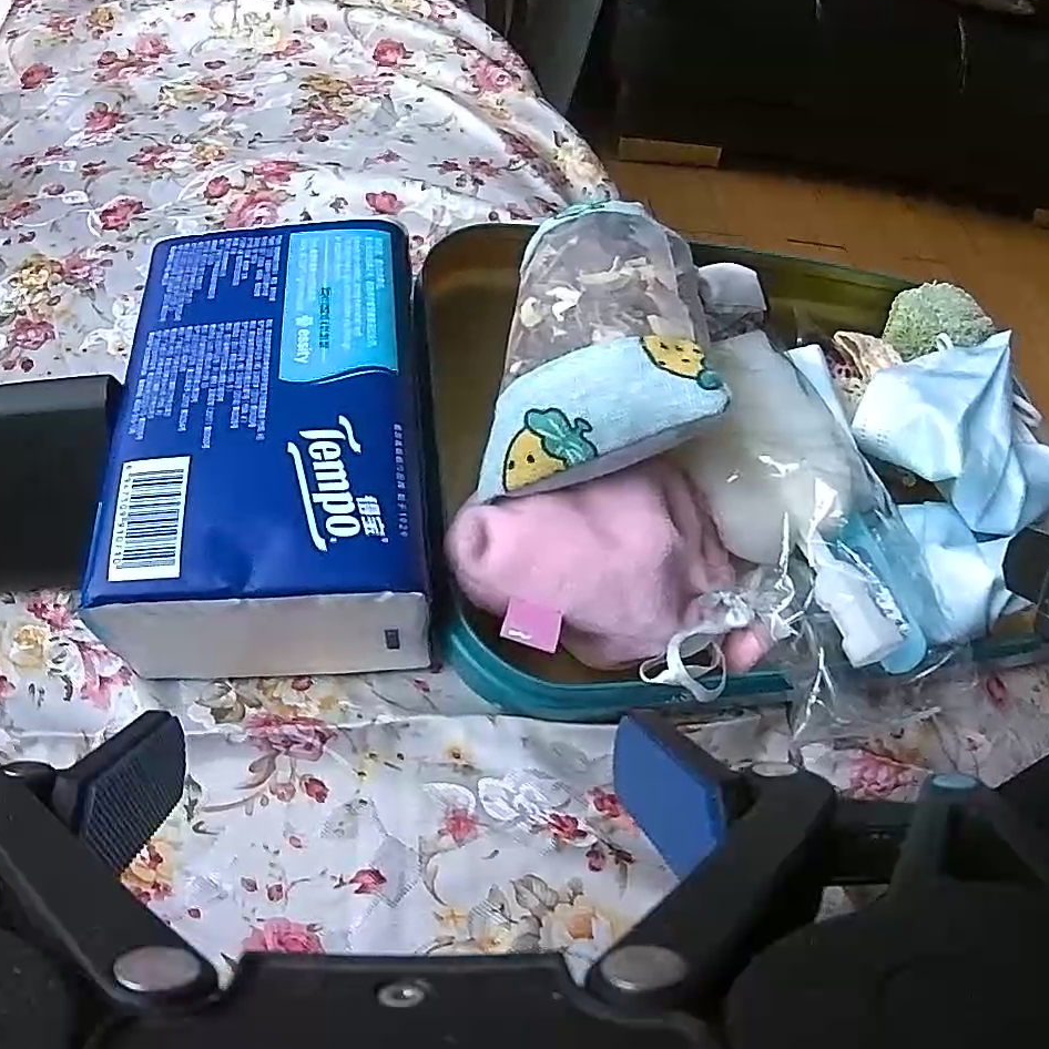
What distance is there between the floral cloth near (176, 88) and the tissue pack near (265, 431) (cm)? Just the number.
35.4
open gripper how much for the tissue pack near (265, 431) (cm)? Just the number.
9.2
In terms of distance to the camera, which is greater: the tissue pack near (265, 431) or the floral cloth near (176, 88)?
floral cloth
